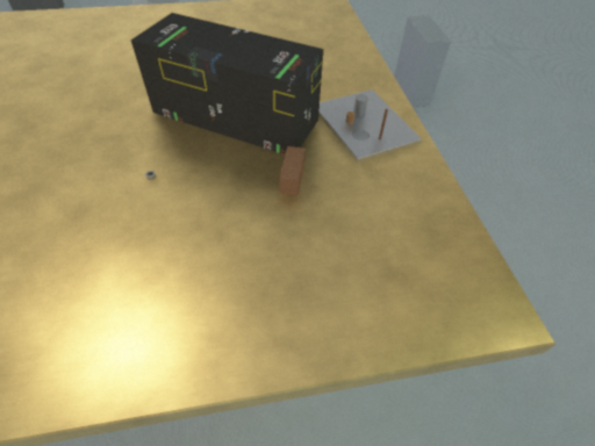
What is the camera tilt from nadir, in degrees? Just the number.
39
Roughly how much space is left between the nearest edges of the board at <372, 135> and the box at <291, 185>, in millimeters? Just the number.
73
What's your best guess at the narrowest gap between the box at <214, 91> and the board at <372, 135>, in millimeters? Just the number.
7
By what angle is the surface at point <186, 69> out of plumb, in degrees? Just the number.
0
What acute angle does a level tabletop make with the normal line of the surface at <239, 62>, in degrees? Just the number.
89
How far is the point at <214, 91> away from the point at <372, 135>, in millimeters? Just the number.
248
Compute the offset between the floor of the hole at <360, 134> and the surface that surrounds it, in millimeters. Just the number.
5
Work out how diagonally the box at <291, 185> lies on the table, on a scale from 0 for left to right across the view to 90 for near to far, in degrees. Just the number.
81
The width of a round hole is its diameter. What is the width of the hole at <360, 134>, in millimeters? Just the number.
28
